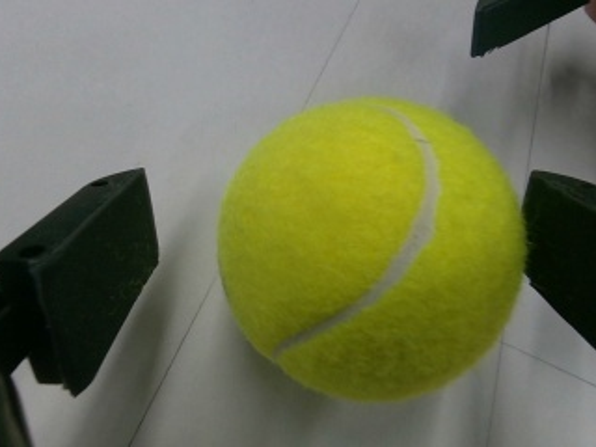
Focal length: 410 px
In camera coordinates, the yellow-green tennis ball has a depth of 63 mm.
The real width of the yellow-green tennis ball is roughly 53 mm.
